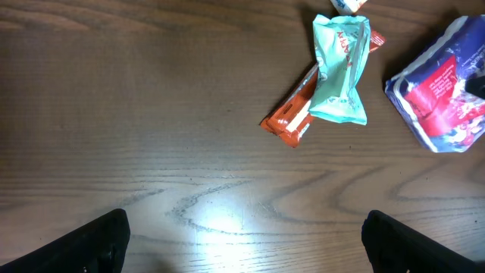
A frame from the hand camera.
Does reaching the teal packet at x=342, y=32 mean moving the hand left or right?
Right.

Per the end effector's camera, does it need to go up or down to point at the teal packet?
Up.

How much farther forward along the approach axis is the teal packet than the fingertips?
211 millimeters.

